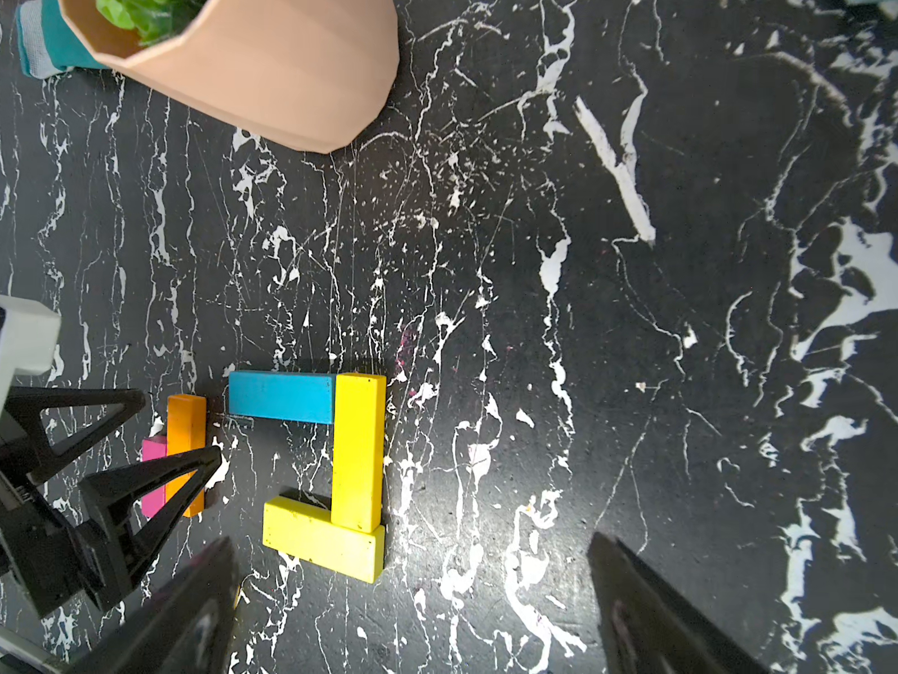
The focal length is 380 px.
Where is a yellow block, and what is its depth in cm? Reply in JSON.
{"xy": [303, 534], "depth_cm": 25.4}
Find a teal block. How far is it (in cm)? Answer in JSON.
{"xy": [277, 395], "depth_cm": 26.1}
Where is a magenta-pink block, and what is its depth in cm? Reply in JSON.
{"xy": [149, 444], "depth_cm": 31.3}
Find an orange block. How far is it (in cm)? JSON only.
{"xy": [187, 407], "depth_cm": 29.6}
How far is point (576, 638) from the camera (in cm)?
20.4
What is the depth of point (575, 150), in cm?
20.2
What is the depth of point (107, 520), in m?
0.181
